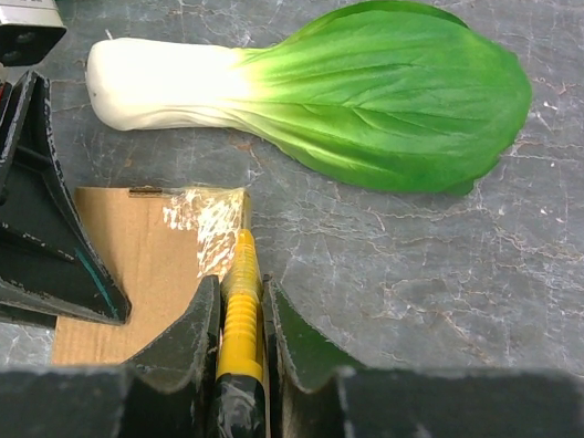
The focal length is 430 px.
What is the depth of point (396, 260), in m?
0.26
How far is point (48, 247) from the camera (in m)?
0.19
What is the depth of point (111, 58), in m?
0.24
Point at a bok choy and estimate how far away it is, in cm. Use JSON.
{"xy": [385, 96], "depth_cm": 21.5}
